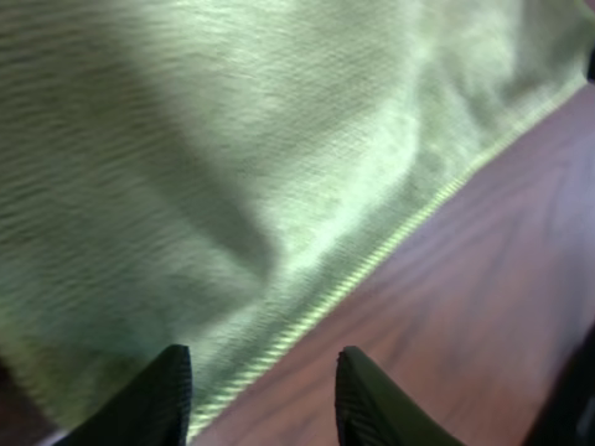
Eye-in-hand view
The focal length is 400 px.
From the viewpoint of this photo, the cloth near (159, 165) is three inches away.
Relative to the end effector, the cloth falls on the left.
